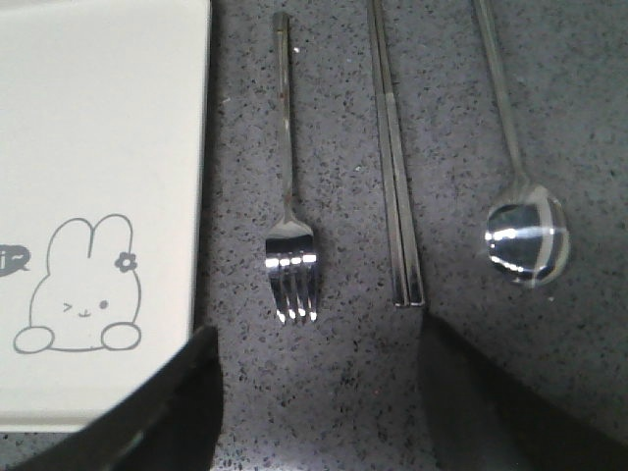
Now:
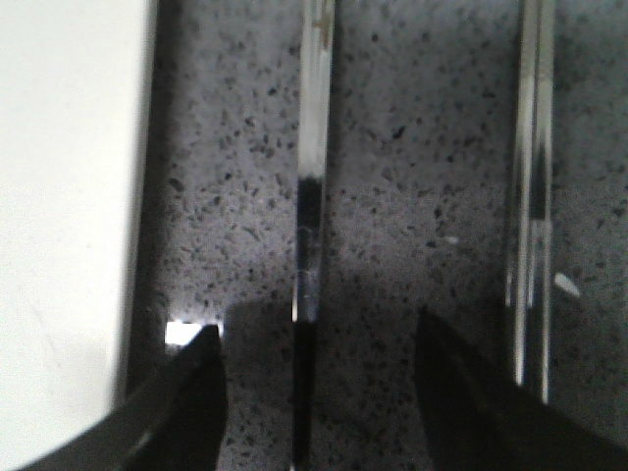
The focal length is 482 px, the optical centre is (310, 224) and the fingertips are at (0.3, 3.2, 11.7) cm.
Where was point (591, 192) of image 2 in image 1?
[412, 82]
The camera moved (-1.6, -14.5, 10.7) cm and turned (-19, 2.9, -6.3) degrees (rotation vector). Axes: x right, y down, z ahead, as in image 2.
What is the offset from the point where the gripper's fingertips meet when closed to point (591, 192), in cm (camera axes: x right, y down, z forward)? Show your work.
Same point in image 1: (412, 82)
Lens distortion: small
Corrected for the turn = (412, 82) rotated by (19, -2.9, 6.3) degrees = (429, -101)
Parallax in y = -101 - 192 = -293 px
Pixels from centre = -101 - 224 = -325 px
Depth = (focal length · move down - pixels from centre · move ahead) / parallax = (482 · (-14.5) - (-325) · 10.7) / (-293) = (-6989 - (-3477.5)) / (-293) = -3511.5 / (-293) = 12.0 cm
Right of the camera = (x - centre x) · depth / focal length = (591 - 310) · 12.0 / 482 = 7.0 cm
Down from the camera = (y - centre y) · depth / focal length = (192 - 224) · 12.0 / 482 = -0.8 cm
Offset = (right, down, depth) - fingertips = (7.0, -0.8, 12.0) - (0.3, 3.2, 11.7) = (6.7, -4.0, 0.3) cm
Would the fingertips close on that exact spot? no
